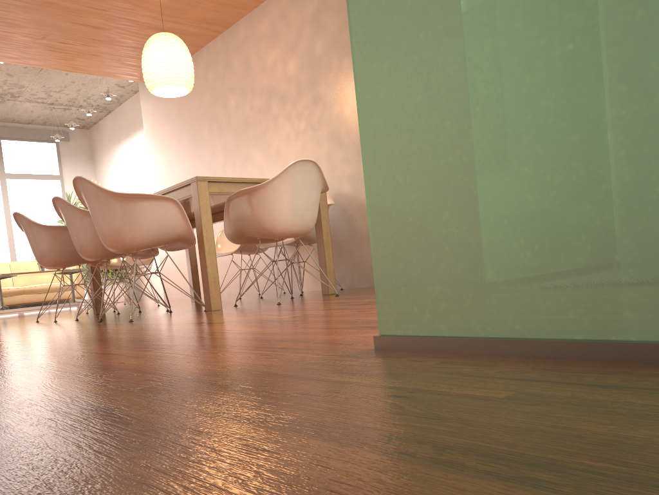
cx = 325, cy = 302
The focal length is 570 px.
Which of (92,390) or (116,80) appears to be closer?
(92,390)

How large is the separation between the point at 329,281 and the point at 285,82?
2.54 meters

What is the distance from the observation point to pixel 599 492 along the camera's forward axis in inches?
15.2

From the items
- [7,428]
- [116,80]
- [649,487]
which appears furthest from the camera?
[116,80]

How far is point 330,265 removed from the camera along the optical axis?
4065 millimetres

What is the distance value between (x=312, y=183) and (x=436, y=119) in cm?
261

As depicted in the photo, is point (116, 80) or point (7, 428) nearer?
point (7, 428)

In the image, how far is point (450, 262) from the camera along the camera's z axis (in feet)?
3.33

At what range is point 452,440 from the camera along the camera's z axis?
1.74 feet

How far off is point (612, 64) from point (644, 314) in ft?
1.13

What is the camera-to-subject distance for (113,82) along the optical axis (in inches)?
346

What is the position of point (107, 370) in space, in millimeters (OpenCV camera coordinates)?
(-488, 151, 1270)

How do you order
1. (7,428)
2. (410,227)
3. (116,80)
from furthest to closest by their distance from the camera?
1. (116,80)
2. (410,227)
3. (7,428)

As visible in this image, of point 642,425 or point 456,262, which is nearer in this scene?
point 642,425

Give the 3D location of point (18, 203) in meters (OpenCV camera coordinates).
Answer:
(-5.54, -1.79, 10.25)

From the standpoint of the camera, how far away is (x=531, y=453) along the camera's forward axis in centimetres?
48

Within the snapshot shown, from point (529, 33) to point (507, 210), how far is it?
26cm

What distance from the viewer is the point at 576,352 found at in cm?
85

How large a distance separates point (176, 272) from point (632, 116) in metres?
7.10

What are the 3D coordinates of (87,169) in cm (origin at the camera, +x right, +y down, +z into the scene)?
(-463, -259, 1107)

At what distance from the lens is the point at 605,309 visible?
820 millimetres

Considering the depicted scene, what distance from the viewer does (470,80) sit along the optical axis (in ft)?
3.09

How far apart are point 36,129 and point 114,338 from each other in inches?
395
